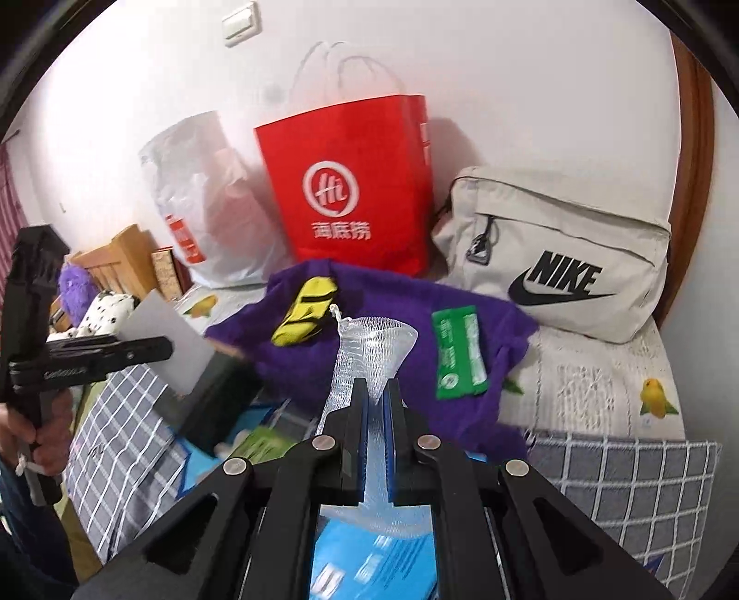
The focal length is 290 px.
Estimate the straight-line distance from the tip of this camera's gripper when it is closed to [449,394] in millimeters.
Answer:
171

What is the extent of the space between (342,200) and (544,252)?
0.272 metres

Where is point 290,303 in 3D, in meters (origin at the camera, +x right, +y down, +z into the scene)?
(-0.130, -0.016, 0.421)

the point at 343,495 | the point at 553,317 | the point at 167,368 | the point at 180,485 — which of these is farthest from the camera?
the point at 553,317

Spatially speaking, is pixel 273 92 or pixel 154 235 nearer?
pixel 273 92

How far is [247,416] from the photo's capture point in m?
0.292

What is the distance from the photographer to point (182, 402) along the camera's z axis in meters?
0.241

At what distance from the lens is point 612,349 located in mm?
282

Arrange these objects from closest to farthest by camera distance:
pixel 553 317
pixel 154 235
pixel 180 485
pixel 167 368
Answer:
pixel 167 368 → pixel 180 485 → pixel 553 317 → pixel 154 235

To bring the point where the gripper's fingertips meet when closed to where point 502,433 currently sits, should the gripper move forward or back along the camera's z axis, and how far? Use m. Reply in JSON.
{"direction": "forward", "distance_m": 0.084}

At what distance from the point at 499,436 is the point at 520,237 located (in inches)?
8.86

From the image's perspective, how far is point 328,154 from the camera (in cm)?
32.8

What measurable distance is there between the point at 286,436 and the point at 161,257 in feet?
2.759

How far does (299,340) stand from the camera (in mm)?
352

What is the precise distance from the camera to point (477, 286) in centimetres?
34.8

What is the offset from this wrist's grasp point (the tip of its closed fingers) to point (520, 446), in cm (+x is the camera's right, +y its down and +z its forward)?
(12.9, 8.2, 8.2)

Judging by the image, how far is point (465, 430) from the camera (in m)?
0.223

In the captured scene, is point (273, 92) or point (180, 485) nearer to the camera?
point (180, 485)

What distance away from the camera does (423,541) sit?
0.452 feet

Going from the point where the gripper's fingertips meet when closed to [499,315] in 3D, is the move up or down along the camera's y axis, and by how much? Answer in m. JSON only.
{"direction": "up", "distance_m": 0.035}

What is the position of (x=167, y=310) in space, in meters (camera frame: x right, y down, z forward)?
(-0.172, -0.003, 0.190)

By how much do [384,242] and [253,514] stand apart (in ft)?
1.222

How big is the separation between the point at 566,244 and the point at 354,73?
40.6 cm

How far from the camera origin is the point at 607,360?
27.1 centimetres

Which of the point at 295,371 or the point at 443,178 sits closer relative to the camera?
the point at 295,371

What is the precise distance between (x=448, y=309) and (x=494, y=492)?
12.38 inches

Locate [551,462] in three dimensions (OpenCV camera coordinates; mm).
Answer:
(160, 135, 197)
